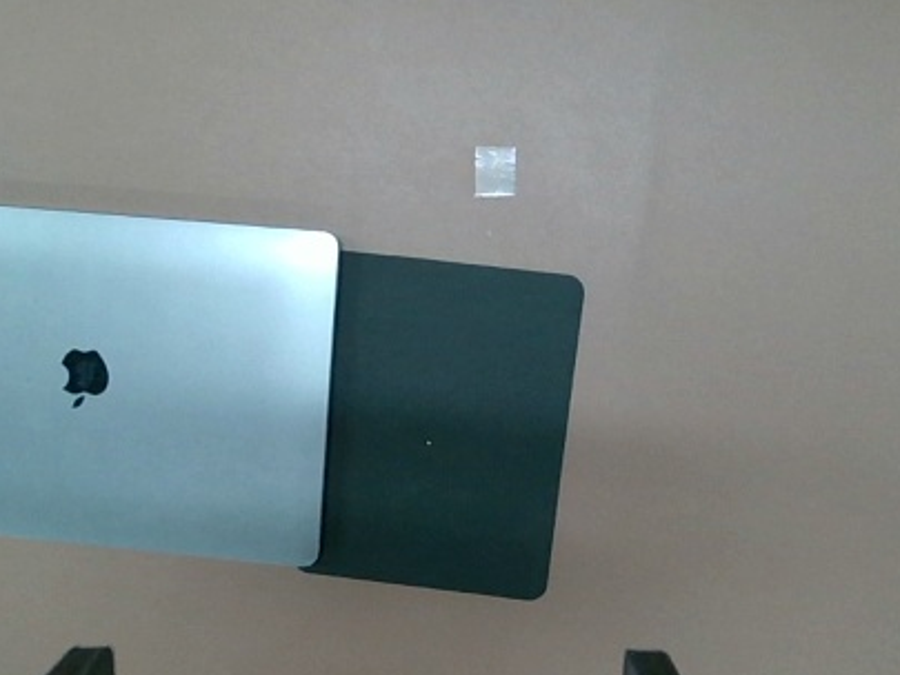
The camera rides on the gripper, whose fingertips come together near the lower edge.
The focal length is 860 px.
- Which horizontal and vertical shift centers the end effector on the silver laptop?
- Left by 20.3 cm / up by 0.8 cm.
- Along the gripper's forward direction, how far do the fingertips have left to the silver laptop?
- 37.6 cm.
